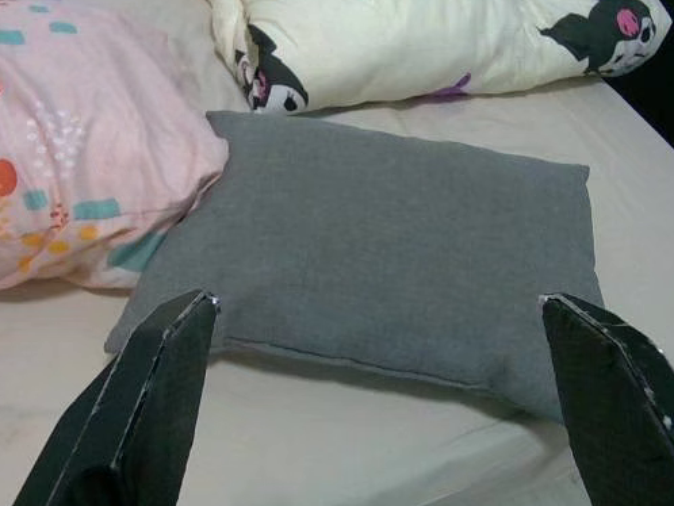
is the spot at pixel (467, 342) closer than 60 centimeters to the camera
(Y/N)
Y
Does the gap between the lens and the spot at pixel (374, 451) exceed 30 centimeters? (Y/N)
Y
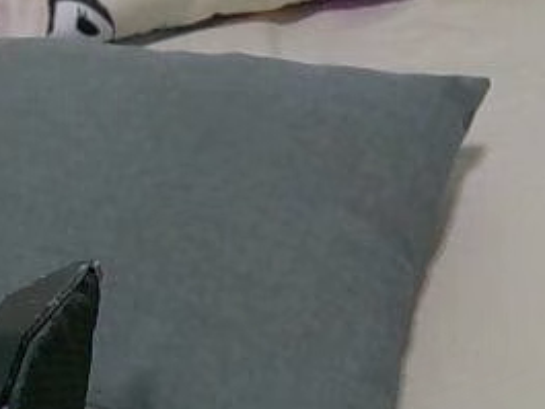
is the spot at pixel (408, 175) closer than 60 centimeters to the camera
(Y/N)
Y
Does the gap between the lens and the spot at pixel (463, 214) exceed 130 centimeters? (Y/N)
N
